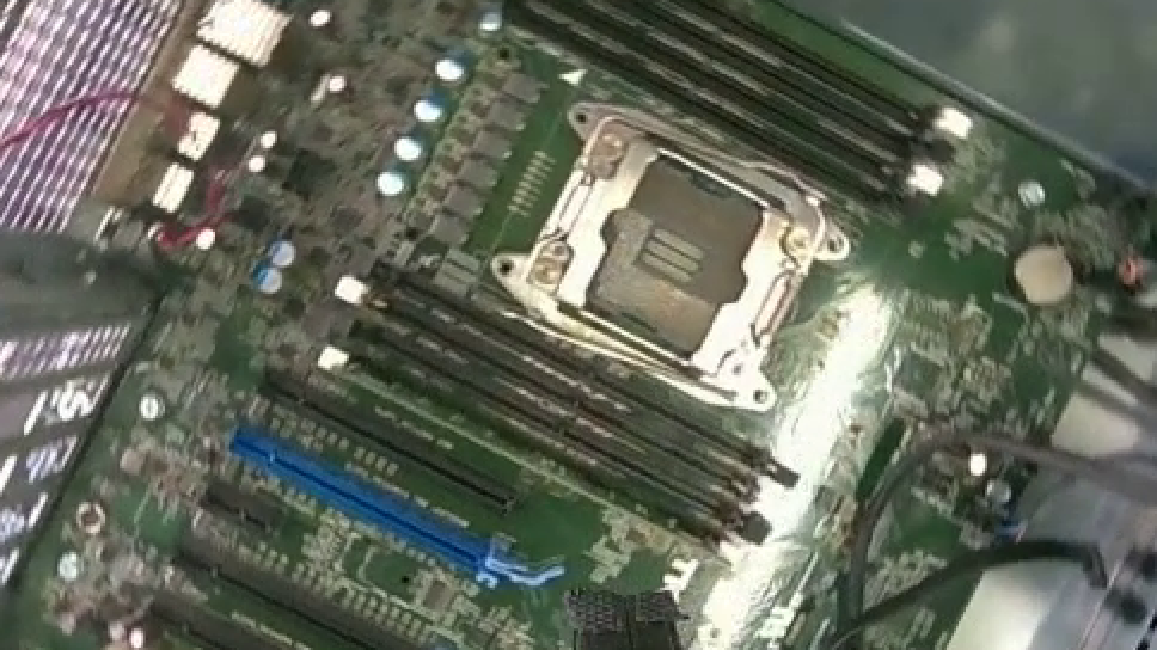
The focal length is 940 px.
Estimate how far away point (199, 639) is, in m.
0.303
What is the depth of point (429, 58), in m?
0.312
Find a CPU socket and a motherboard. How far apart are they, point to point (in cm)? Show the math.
CPU socket: pixel (677, 247), depth ≈ 31.2 cm
Motherboard: pixel (574, 266), depth ≈ 30.6 cm
Gap across the image ≈ 3.5 cm
Depth gap = 31.2 − 30.6 = 0.6 cm
Total distance = √(gap across the image² + depth gap²) = √(3.5² + 0.6²) = 3.6 cm
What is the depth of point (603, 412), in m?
0.310
